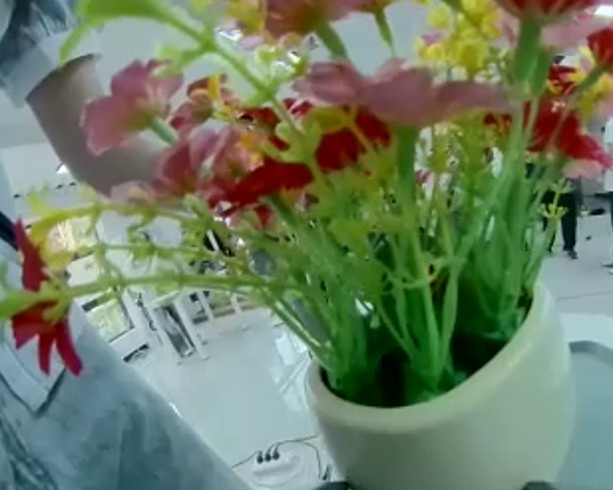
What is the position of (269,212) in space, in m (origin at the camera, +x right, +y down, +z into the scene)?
(-0.009, -0.008, 0.083)

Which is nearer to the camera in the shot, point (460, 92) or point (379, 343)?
point (460, 92)

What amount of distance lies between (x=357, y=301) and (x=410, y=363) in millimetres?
24

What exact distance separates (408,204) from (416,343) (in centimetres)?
3.7

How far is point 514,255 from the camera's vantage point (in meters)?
0.074

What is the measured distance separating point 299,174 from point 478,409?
72mm

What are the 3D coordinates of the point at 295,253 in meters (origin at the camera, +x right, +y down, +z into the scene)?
(-0.003, 0.002, 0.085)

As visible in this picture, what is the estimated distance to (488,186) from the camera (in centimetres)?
6.9

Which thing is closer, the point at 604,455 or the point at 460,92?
the point at 460,92

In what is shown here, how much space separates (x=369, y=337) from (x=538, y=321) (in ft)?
0.163

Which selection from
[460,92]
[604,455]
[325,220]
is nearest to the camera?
[460,92]

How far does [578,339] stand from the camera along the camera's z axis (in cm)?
29.8

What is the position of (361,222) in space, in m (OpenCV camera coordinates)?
(0.013, -0.006, 0.075)

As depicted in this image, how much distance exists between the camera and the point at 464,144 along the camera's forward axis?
0.223ft

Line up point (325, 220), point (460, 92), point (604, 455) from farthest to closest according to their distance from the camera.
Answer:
point (604, 455) > point (325, 220) > point (460, 92)

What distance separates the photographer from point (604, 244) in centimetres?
234.6

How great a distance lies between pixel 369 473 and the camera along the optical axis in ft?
0.228

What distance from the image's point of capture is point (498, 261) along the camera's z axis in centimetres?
7.4

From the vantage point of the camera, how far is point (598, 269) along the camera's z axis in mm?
1814

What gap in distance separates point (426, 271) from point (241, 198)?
0.051 m

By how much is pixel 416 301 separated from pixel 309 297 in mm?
30

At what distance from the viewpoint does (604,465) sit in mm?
117
